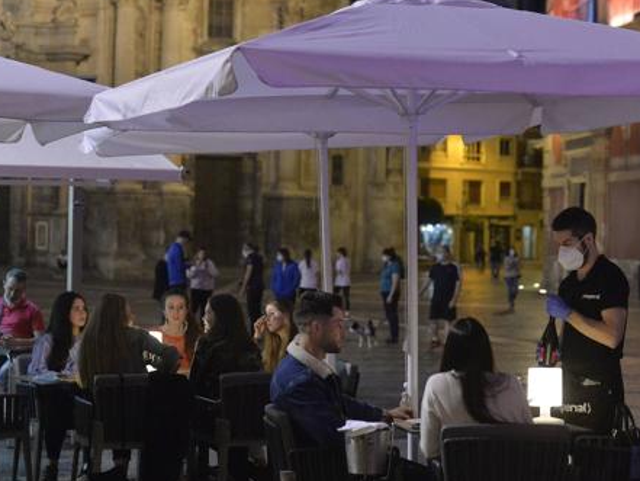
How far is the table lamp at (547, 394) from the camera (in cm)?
871.1
